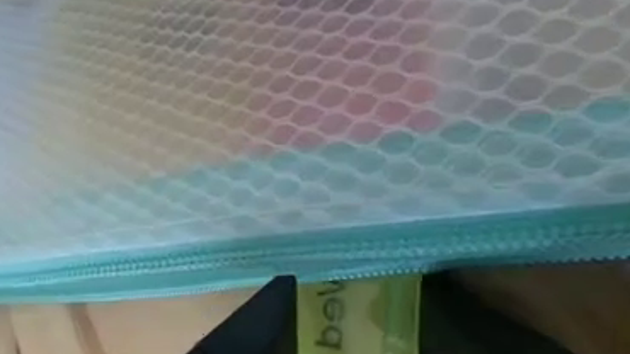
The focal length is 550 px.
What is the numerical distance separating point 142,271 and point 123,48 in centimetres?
6.3

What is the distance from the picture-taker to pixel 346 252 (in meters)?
0.099

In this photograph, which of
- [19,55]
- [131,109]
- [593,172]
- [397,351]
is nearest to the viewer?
[593,172]

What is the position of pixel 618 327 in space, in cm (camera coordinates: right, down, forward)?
(4.7, 2.3, 8.3)

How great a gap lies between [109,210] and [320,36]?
65mm

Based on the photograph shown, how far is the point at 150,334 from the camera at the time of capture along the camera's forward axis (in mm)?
141

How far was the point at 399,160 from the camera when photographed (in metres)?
0.097

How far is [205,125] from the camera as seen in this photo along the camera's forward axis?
0.126m

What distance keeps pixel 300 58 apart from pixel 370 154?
29 mm

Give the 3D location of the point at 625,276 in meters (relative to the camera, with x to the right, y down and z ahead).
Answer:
(0.047, 0.015, 0.083)

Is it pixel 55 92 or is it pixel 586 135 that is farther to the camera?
pixel 55 92

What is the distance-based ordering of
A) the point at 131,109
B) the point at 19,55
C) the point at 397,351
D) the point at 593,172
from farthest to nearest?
the point at 19,55
the point at 131,109
the point at 397,351
the point at 593,172

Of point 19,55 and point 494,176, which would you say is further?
point 19,55

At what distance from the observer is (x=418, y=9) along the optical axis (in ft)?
0.339

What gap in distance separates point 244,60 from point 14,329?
0.408 feet

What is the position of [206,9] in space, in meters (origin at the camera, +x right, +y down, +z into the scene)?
(-0.026, -0.040, 0.136)

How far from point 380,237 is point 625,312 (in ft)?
0.129

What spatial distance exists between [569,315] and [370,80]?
0.054m

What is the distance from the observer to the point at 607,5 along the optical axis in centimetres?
8.5

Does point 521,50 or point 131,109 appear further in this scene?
point 131,109

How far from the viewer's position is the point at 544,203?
82 millimetres

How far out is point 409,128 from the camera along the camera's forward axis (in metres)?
0.098

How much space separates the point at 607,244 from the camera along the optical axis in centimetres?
8.0
